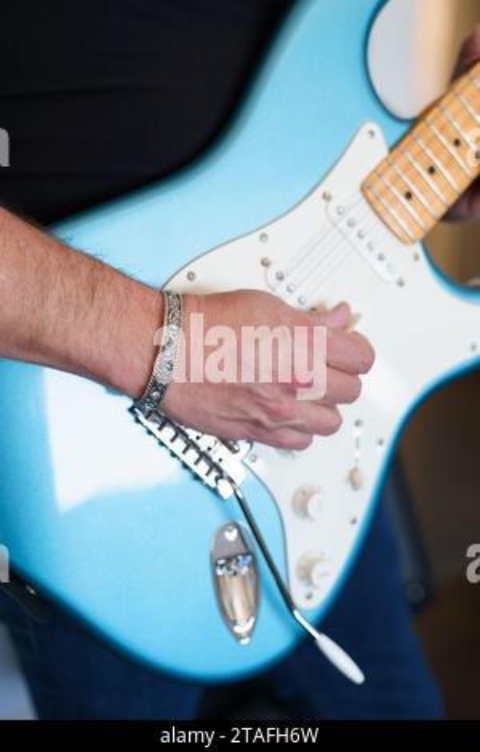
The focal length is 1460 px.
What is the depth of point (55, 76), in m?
0.946
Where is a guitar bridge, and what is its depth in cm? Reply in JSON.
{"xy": [199, 452], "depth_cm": 95.3}
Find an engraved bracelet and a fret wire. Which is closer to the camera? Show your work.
Engraved bracelet: at (164, 356), depth ≈ 88.3 cm
Fret wire: at (415, 189), depth ≈ 102.8 cm
Comparison: 88.3 < 102.8
Answer: engraved bracelet
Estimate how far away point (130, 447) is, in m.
0.939
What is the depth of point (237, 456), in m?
0.970
